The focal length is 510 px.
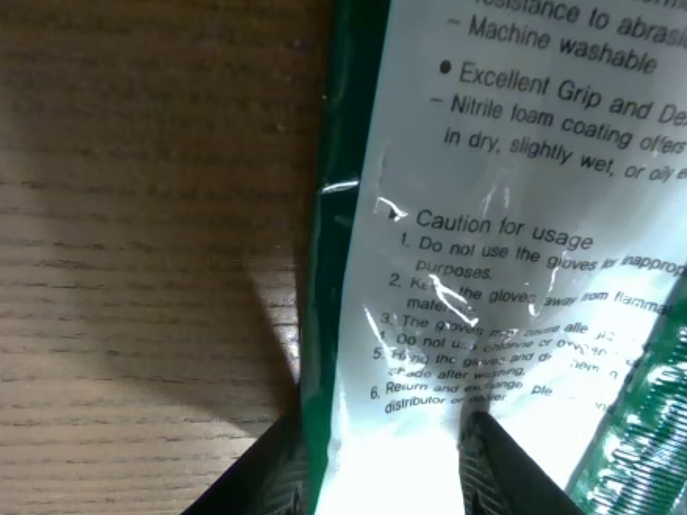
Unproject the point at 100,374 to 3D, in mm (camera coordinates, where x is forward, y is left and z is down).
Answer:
(86, 40, 19)

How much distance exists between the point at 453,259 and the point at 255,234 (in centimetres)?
3.0

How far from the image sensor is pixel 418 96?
6.6 cm

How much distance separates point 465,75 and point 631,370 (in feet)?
0.210

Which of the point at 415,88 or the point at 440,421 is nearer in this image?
the point at 415,88

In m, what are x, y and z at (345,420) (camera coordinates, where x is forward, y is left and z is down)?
(0.091, 0.000, 0.029)

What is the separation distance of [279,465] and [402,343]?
27 millimetres

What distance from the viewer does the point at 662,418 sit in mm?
94

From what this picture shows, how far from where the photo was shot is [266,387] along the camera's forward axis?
0.296ft

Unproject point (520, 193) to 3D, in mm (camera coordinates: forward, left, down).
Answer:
(71, -25, -9)

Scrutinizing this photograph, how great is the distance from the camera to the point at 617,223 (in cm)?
7.4

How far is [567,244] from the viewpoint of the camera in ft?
0.247

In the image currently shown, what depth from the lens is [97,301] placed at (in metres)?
0.080

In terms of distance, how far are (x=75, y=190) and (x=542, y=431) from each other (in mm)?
90

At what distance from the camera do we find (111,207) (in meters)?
0.073

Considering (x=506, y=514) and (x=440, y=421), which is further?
(x=440, y=421)

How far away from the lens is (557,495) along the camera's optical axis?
6.1 centimetres

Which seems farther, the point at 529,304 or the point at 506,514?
the point at 529,304

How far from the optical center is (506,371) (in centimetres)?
8.8

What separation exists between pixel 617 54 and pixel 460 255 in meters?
0.034
